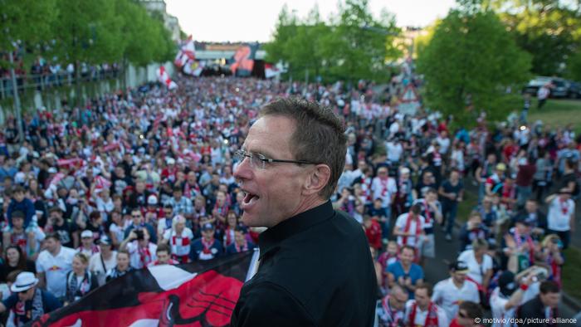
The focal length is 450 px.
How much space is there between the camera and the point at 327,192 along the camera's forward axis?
1.73m

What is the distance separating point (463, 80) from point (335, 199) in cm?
783

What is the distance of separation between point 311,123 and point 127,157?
1127cm

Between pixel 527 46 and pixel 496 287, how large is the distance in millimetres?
35142

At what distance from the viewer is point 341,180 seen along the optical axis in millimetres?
10258

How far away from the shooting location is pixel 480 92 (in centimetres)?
1517

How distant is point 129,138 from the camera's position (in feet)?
56.0

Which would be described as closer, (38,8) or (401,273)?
(401,273)

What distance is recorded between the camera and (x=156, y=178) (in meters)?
10.8

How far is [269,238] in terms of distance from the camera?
1.63 meters

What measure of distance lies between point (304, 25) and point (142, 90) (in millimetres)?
17156

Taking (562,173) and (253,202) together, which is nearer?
(253,202)

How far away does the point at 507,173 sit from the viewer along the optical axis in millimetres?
12398

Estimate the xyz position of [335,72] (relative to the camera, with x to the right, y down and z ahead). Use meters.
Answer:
(2.99, -6.01, 29.55)

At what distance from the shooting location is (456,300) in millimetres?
5387

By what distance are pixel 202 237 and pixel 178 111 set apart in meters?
17.5

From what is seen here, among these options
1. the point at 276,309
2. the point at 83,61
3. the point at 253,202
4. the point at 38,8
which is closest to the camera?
the point at 276,309

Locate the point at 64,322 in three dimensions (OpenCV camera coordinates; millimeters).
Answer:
(-1881, 1322, 3715)

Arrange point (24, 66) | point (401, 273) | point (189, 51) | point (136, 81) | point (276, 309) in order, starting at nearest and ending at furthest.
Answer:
point (276, 309)
point (401, 273)
point (24, 66)
point (189, 51)
point (136, 81)

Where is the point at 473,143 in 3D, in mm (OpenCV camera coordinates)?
(5829, -648, 14227)

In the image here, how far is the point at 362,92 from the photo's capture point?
37281mm

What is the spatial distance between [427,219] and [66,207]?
6.74 metres

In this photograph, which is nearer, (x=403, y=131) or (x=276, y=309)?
(x=276, y=309)
